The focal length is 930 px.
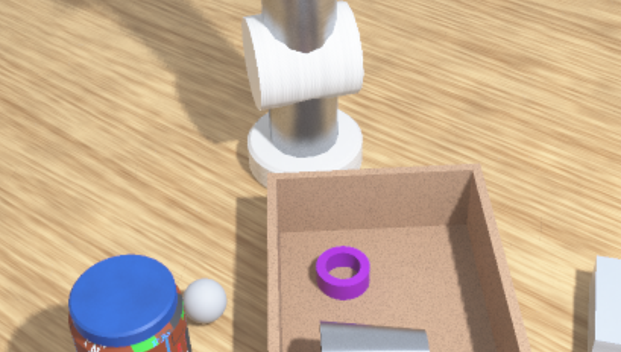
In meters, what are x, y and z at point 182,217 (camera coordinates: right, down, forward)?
(-0.130, 0.042, 0.946)

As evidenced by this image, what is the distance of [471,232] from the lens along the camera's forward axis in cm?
90.1

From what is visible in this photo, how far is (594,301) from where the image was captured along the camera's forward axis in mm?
811

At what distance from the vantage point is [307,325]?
2.748 feet

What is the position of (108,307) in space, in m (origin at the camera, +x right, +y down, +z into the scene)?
(-0.148, 0.096, 0.682)

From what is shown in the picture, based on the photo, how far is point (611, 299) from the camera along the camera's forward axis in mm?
802

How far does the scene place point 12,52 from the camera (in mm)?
1175

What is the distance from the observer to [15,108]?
1.09m

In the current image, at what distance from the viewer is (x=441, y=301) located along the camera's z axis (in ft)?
2.80

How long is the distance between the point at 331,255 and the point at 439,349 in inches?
5.17

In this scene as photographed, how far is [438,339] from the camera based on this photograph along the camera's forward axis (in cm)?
82.4

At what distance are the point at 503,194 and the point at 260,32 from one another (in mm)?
301

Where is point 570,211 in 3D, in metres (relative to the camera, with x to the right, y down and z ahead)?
(0.256, 0.035, 0.938)

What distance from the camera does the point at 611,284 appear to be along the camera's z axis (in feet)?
2.67

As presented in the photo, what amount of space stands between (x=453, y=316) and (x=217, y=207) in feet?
0.87
